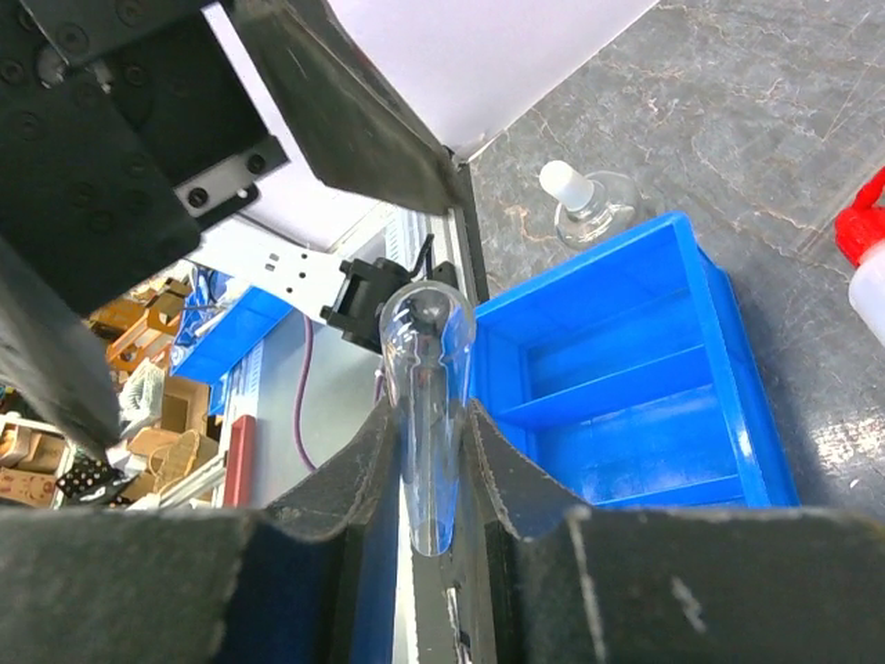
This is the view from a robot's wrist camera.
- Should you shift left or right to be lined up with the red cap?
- right
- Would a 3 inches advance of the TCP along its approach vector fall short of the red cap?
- yes
